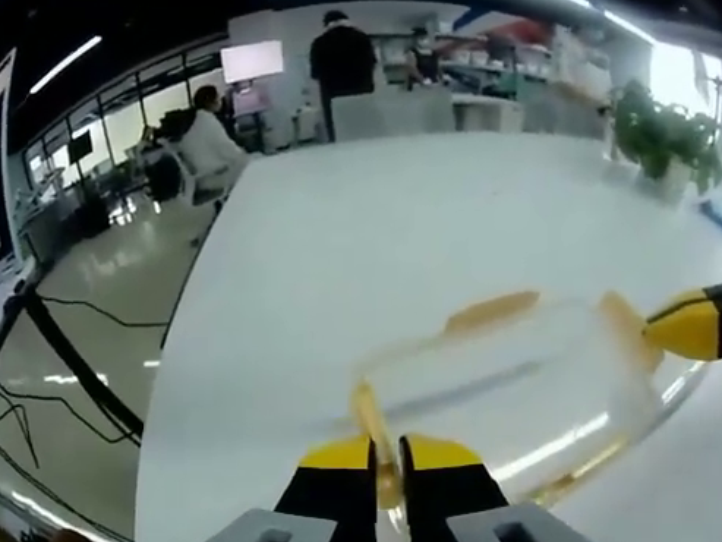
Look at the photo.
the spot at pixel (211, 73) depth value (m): 3.12
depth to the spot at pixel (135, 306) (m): 1.74
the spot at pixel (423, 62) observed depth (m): 2.91
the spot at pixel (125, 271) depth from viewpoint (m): 2.21
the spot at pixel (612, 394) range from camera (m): 0.17
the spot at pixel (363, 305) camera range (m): 0.32
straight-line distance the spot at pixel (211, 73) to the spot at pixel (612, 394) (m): 4.56
